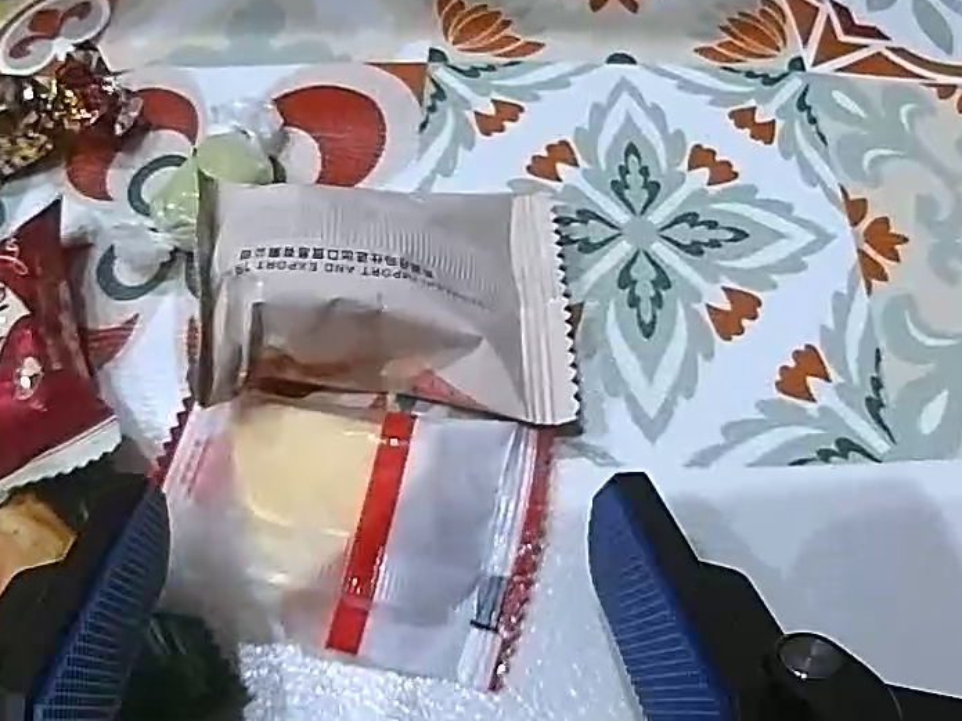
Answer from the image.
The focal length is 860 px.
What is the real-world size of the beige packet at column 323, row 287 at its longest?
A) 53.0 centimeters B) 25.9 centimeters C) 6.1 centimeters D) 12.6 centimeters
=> C
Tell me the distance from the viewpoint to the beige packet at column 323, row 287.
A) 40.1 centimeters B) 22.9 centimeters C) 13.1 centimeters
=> C
